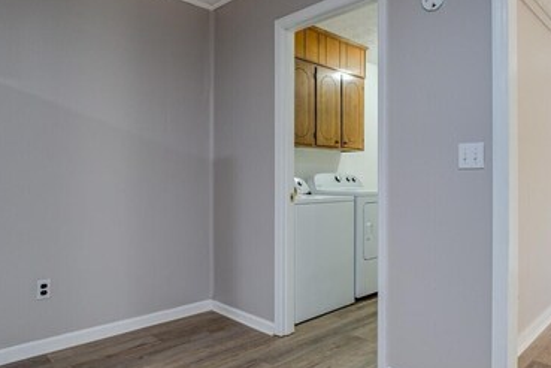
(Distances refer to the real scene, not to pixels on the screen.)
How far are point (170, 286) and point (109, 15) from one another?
194cm

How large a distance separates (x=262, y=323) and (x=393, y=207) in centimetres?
137

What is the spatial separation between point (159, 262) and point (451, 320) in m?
2.09

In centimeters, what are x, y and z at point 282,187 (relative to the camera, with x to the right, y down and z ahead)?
(6, 3, 276)

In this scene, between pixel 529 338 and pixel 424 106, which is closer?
pixel 424 106

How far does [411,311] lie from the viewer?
78.6 inches

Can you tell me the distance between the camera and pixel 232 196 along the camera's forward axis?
319 centimetres

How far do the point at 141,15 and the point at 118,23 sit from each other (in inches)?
7.1

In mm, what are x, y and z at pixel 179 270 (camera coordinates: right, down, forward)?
(-710, 659, 3207)

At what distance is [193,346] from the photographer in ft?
8.73

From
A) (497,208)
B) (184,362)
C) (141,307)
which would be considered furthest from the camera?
(141,307)

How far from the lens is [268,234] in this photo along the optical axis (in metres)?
2.86

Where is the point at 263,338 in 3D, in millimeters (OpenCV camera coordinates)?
(-66, 1035, 2741)

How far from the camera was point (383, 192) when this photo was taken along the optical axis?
2117 millimetres

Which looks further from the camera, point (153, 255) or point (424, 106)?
point (153, 255)

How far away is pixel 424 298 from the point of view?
1.94 metres

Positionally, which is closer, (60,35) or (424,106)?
(424,106)

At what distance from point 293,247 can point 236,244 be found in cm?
52

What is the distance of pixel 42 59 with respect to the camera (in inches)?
104

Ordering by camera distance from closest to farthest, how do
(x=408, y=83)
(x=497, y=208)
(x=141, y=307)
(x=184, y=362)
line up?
(x=497, y=208) < (x=408, y=83) < (x=184, y=362) < (x=141, y=307)

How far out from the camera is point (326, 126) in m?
3.78

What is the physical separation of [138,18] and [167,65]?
0.35 m

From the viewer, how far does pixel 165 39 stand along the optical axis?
123 inches
